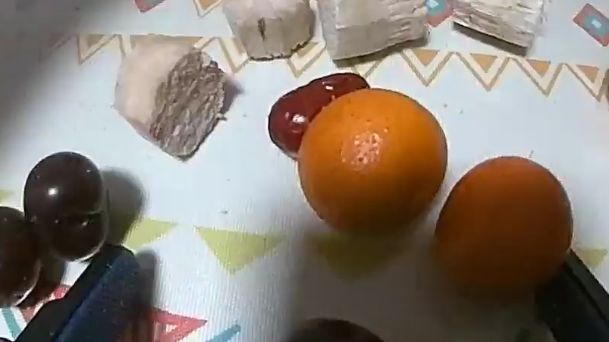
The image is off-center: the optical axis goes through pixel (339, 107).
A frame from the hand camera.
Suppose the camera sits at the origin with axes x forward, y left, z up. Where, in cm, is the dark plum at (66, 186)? (9.6, 6.4, -1.7)
